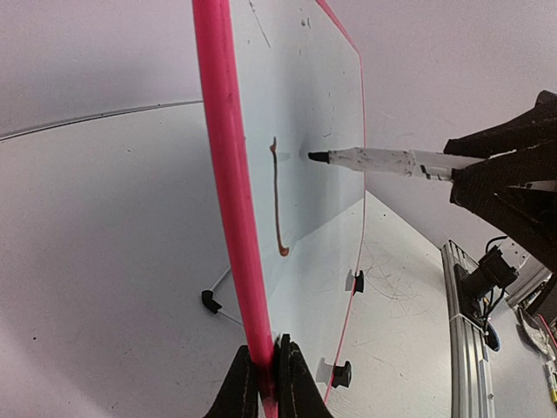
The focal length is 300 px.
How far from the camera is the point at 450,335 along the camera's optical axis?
43.1 centimetres

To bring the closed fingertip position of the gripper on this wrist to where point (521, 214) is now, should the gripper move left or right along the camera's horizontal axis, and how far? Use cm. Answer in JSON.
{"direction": "right", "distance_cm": 10.0}

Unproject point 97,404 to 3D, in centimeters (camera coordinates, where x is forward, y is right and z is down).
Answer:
(15.6, -12.6, 14.6)

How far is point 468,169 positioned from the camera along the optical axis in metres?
0.091

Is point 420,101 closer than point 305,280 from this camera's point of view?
No

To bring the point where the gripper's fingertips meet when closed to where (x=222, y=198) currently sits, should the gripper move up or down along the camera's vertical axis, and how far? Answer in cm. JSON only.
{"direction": "up", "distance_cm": 5.3}

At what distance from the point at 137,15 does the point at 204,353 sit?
0.495 m

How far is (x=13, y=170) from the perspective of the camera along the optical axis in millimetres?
259

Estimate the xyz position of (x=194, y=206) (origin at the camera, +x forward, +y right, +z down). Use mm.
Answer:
(380, -100, 4)

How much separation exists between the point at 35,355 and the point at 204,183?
0.321 meters

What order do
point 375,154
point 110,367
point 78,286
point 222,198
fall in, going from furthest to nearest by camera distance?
point 78,286 → point 110,367 → point 375,154 → point 222,198

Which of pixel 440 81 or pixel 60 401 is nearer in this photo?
pixel 60 401

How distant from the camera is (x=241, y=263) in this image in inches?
2.64

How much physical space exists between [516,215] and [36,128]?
0.563m

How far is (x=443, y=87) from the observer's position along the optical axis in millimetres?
606

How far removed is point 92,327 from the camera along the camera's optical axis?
0.200 meters

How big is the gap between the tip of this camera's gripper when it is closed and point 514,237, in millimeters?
108

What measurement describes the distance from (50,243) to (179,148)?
0.278 m

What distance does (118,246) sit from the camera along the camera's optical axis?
274mm

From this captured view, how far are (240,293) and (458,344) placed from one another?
530 mm

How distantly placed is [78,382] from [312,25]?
0.895 feet

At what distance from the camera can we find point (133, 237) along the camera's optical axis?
29.4 centimetres

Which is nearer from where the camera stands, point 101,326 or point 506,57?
point 101,326

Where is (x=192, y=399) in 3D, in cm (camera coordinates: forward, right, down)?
(19.8, -6.3, 15.7)

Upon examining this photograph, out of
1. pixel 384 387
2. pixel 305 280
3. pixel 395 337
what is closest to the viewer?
pixel 305 280

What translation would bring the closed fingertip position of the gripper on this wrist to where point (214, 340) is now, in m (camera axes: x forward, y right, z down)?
(0.158, -0.053, 0.075)

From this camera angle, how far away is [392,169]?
0.323ft
